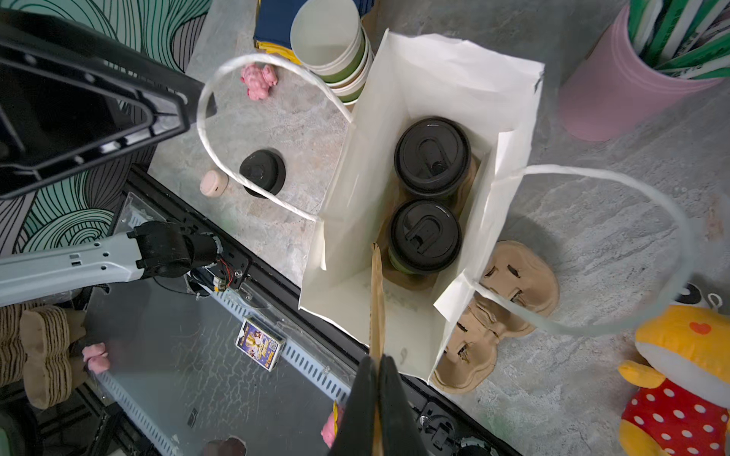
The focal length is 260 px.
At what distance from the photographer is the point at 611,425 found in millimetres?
361

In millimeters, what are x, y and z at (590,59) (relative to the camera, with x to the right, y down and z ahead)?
(247, -178, 295)

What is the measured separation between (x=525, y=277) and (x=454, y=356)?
0.150 meters

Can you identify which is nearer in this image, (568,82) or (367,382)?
(367,382)

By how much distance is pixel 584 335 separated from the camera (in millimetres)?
371

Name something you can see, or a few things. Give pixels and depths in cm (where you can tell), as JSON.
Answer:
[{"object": "upright white paper bag", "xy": [434, 70], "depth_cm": 20.5}, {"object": "brown paper-wrapped stick", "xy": [378, 296]}]

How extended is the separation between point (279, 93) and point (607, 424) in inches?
29.45

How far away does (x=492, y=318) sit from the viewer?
0.344m

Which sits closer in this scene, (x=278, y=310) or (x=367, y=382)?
(x=367, y=382)

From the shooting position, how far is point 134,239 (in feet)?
1.309

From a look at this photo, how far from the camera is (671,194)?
347 millimetres

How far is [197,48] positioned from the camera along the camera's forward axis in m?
0.579

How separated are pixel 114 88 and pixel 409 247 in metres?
0.250

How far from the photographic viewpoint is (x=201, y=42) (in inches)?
22.71

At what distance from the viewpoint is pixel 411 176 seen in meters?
0.292

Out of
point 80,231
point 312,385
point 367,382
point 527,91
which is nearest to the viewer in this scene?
point 367,382

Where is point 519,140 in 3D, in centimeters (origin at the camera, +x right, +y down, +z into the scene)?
(9.7, -5.3, 17.4)

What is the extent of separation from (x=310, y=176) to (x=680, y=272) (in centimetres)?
57.3
